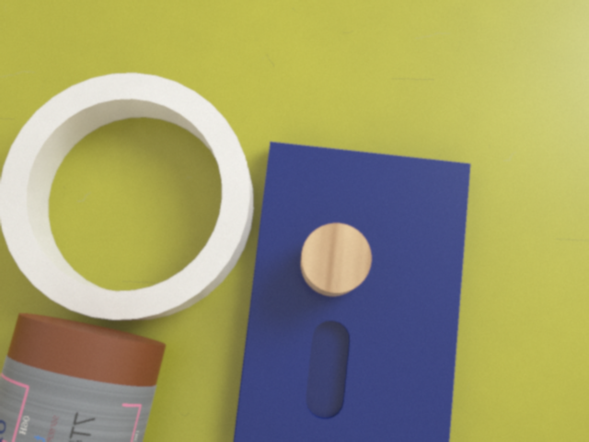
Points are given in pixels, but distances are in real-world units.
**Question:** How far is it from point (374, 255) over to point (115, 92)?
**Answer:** Approx. 4.8 in.

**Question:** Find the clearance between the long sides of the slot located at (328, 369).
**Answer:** Approx. 0.6 in.

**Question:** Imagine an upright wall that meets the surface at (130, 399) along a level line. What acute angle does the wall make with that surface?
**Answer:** Approx. 34 degrees.

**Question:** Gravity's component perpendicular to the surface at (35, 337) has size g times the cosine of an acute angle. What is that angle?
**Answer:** Approx. 26 degrees.

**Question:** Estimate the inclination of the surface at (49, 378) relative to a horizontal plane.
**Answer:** Approx. 5 degrees.

